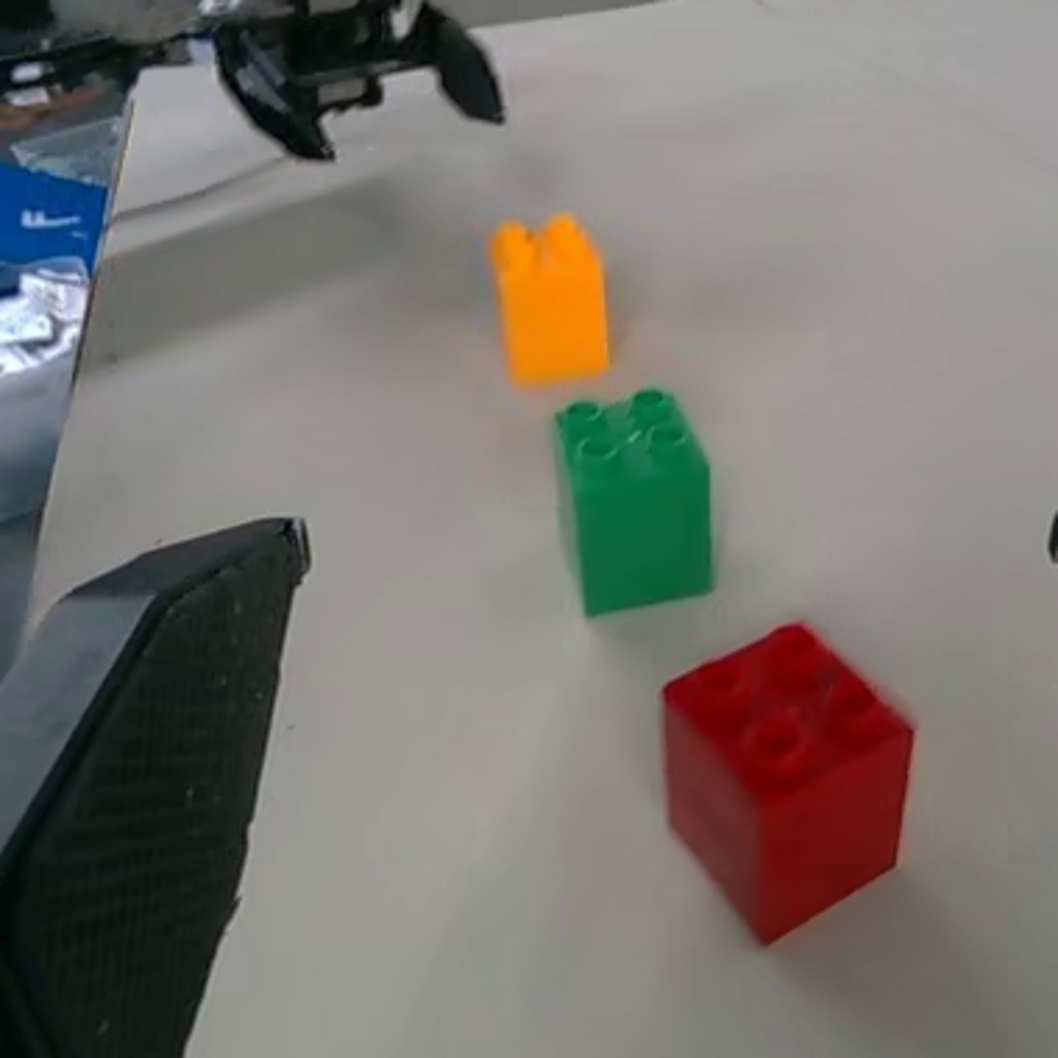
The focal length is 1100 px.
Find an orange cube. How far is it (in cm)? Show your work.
Location: (549, 274)
Edges: (543, 229), (564, 381)
Apparent size = √((564 − 543)² + (381 − 229)²) = 153 px
Physical size ≈ 4.7 cm
Depth = focal length × physical size ÷ apparent size = 1100 × 4.7 ÷ 153 = 33.8 cm
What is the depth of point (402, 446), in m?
0.319
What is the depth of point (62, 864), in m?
0.060
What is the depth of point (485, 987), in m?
0.181
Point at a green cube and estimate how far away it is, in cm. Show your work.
Location: (636, 488)
Edges: (618, 401), (654, 603)
Apparent size = √((654 − 618)² + (603 − 401)²) = 205 px
Physical size ≈ 4.7 cm
Depth = focal length × physical size ÷ apparent size = 1100 × 4.7 ÷ 205 = 25.2 cm
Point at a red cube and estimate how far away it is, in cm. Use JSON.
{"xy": [783, 747], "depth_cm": 17.3}
